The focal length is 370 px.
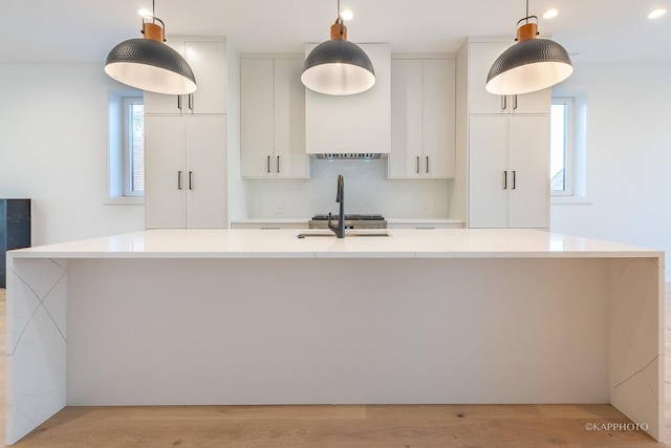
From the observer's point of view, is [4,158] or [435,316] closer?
[435,316]

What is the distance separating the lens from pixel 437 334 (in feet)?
5.66

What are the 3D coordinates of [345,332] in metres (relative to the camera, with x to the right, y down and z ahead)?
(0.05, 0.51, 1.72)

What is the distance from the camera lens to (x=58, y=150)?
406cm

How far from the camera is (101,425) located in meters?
1.58

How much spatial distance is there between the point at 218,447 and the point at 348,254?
3.03ft

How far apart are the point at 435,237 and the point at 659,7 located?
2891mm

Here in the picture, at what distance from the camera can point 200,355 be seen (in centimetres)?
172

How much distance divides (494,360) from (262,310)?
3.63ft

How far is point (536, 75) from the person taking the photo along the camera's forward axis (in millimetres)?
2033

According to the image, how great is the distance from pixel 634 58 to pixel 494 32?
184 centimetres

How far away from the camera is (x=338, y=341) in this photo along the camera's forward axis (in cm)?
173

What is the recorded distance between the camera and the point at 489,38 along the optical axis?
3295 millimetres

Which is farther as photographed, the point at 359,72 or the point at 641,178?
the point at 641,178

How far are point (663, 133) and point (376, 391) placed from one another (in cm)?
448

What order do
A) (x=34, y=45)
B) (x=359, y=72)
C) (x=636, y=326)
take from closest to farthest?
(x=636, y=326), (x=359, y=72), (x=34, y=45)

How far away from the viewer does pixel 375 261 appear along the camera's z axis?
1711 millimetres

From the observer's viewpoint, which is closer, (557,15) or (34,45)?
(557,15)

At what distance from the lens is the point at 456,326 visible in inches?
67.8

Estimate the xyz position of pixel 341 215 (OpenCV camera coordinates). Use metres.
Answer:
(0.03, -0.04, 1.96)

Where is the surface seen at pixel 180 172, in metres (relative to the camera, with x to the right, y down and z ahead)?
(-1.42, -0.47, 3.38)

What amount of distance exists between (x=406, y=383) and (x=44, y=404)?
1597 mm

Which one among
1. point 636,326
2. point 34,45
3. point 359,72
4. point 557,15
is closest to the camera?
point 636,326
